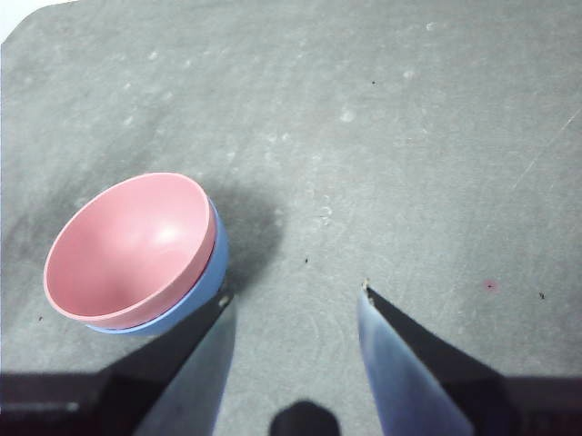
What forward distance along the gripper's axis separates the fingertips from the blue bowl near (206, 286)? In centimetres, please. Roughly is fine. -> 17 cm or so.
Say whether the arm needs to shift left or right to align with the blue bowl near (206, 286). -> Easy: left.
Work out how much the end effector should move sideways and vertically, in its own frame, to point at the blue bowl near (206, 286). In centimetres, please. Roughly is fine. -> Go 7 cm left and 10 cm down.
